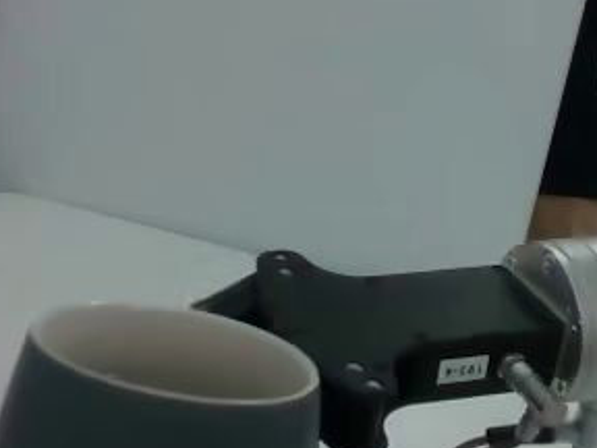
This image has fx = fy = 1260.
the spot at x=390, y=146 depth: 32.5 in
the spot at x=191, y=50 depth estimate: 33.2 in
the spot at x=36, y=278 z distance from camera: 27.4 in
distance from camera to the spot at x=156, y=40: 33.4 in
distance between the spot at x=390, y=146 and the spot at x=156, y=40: 6.8 in
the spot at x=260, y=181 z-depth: 33.4 in
